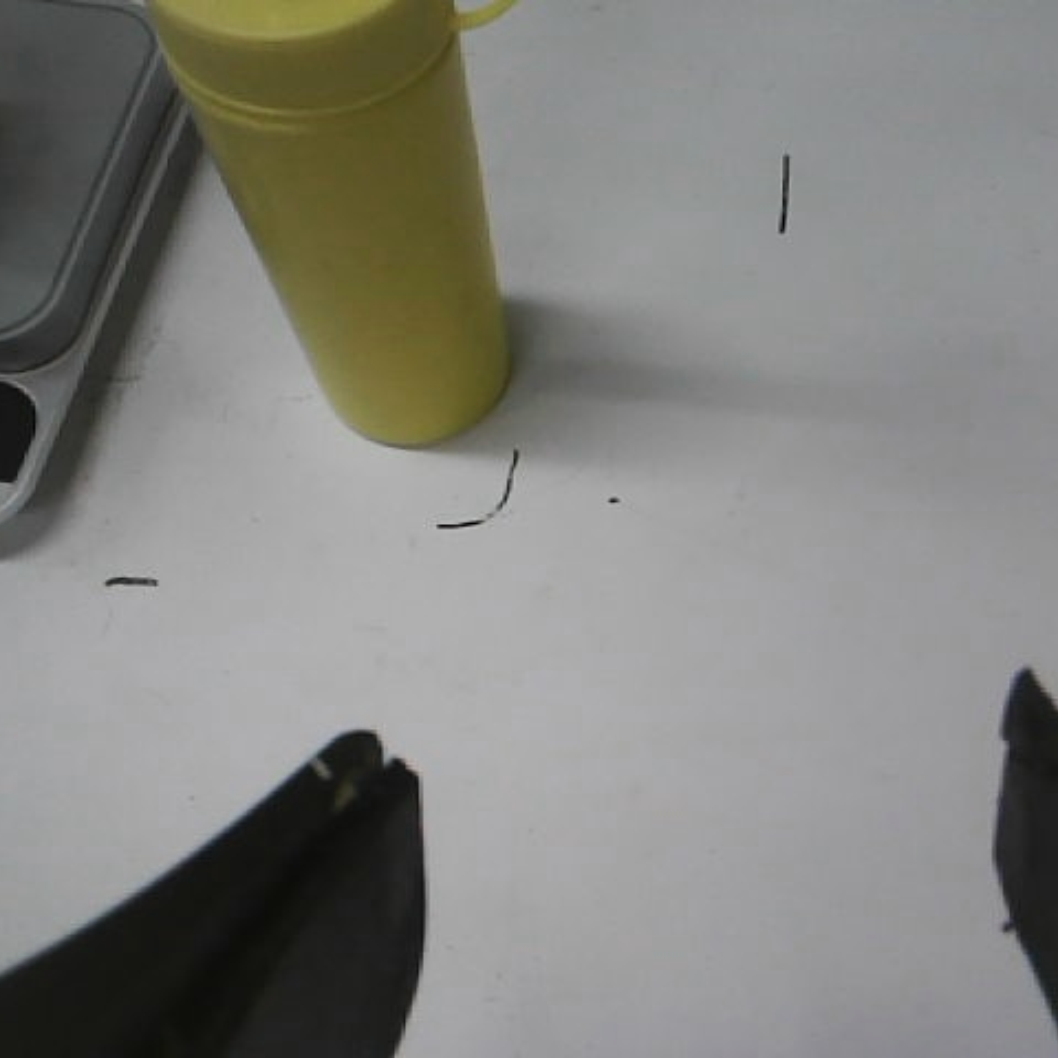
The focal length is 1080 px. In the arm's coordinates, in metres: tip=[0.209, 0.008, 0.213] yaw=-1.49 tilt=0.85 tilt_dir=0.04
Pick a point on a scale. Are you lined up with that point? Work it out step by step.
Scale: at (87, 131)
Spot straight below the gripper: (680, 976)
Error right in the image ≈ -0.191 m
Error up in the image ≈ 0.254 m
Image right, in the arm's axes = (cos(yaw), sin(yaw)) = (cos(-1.49), sin(-1.49)) = (0.081, -0.997)
Image up, in the arm's axes = (-sin(yaw), cos(yaw)) = (0.997, 0.081)
Move = error right × image right + error up × image up = -0.191 × (0.081, -0.997) + 0.254 × (0.997, 0.081) = (0.238, 0.211) m
Goal = tip + move = (0.209, 0.008) + (0.238, 0.211) = (0.447, 0.219) m
Length of the move = √(0.238² + 0.211²) = 0.318 m
Lined up (within 0.02 m)? 0.318 ≥ 0.02, so no
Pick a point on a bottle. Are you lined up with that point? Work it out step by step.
Bottle: at (327, 104)
Spot straight below the gripper: (680, 976)
Error right in the image ≈ -0.073 m
Error up in the image ≈ 0.155 m
Image right, in the arm's axes = (cos(yaw), sin(yaw)) = (cos(-1.49), sin(-1.49)) = (0.081, -0.997)
Image up, in the arm's axes = (-sin(yaw), cos(yaw)) = (0.997, 0.081)
Move = error right × image right + error up × image up = -0.073 × (0.081, -0.997) + 0.155 × (0.997, 0.081) = (0.149, 0.085) m
Goal = tip + move = (0.209, 0.008) + (0.149, 0.085) = (0.358, 0.093) m
Length of the move = √(0.149² + 0.085²) = 0.172 m
Lined up (within 0.02 m)? 0.172 ≥ 0.02, so no
